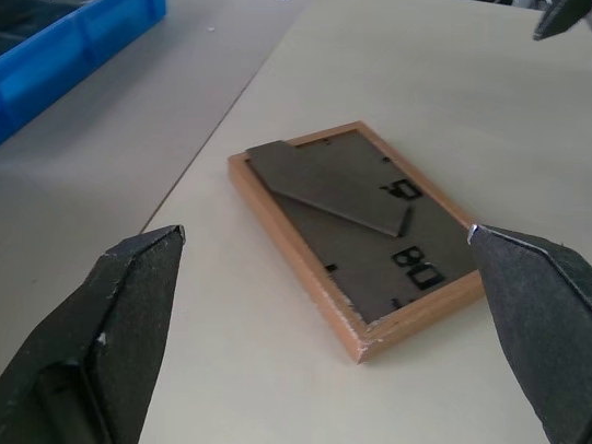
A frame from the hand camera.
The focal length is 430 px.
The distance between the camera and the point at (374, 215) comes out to two hundred sixty-seven millimetres.
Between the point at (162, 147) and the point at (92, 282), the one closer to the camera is the point at (92, 282).
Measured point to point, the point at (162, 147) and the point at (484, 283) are two hundred ninety-eight millimetres apart.
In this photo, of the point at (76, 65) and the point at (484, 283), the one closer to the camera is the point at (484, 283).
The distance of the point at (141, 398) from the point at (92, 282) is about twenty-three millimetres.
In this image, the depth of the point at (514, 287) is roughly eighty-five millimetres.
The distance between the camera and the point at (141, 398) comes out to seventy-six millimetres.
